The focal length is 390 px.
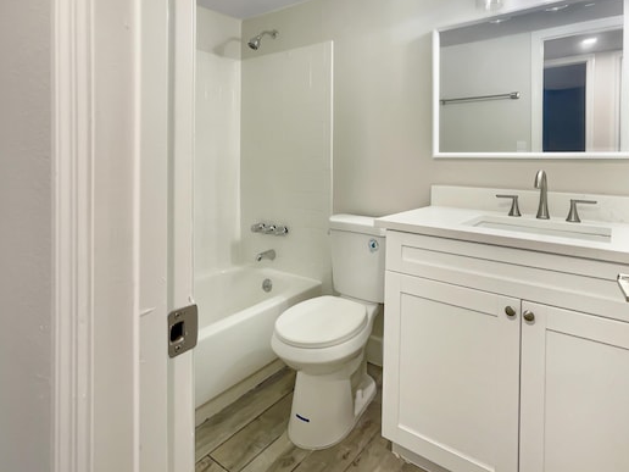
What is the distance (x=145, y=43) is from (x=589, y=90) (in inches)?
65.8

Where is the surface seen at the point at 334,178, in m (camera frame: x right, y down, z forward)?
(0.13, -0.34, 2.29)

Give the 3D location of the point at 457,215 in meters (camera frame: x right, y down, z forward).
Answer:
(0.62, -0.09, 1.61)

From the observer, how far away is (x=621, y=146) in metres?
1.39

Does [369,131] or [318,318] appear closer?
[318,318]

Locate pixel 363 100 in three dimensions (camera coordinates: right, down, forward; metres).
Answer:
(0.28, -0.76, 2.12)

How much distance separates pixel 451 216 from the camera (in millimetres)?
1576

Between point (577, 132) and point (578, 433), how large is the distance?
1111 millimetres

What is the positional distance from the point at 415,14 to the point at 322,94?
2.16 feet

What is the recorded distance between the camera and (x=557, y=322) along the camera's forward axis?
3.59ft

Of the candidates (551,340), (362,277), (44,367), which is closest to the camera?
(44,367)

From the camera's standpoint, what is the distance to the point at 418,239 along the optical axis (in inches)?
54.3

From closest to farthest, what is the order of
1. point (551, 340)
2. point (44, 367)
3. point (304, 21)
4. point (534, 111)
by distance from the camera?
point (44, 367), point (551, 340), point (534, 111), point (304, 21)

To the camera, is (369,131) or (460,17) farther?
(369,131)

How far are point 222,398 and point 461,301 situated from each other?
124cm

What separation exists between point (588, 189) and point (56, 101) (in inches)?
67.7

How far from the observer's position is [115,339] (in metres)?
0.45

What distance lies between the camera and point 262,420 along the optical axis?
1.81 metres

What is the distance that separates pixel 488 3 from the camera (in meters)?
1.63

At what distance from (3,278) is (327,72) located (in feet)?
6.59

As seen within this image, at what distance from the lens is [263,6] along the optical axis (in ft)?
7.92

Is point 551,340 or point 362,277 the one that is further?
point 362,277

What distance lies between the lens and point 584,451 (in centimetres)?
107
